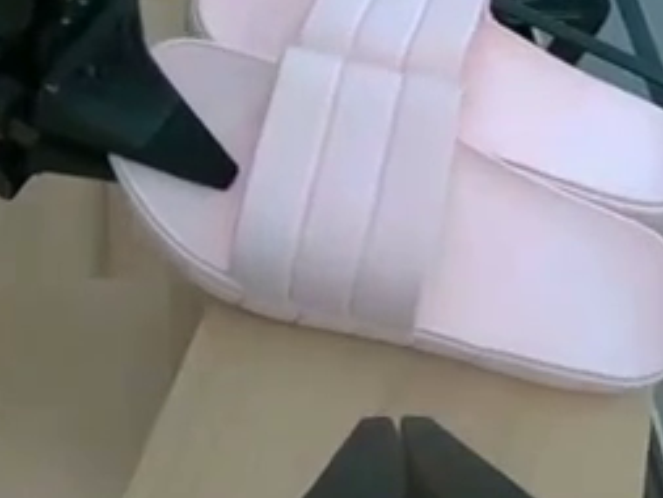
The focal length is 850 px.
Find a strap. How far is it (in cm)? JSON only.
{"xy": [349, 171], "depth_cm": 31.1}
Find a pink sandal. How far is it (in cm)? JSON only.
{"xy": [378, 6], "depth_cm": 36.1}
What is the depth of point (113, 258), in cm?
50.2
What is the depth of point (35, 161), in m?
0.337
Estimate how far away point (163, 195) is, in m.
0.318
